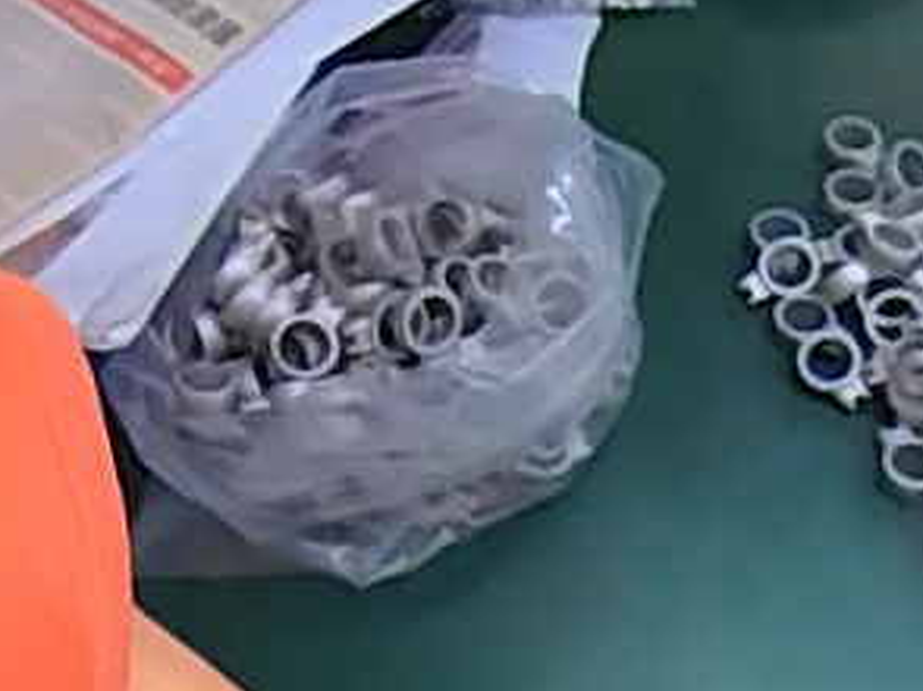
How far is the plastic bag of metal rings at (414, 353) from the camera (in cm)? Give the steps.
Endpoints: (101, 360), (642, 357)
Real size ≈ 21.7 cm
Apparent size = √((642 − 101)² + (360 − 357)²) = 541 px
Focal length ≈ 1740 px
Distance = focal length × real size / apparent size = 1740 × 21.7 / 541 = 69.8 cm
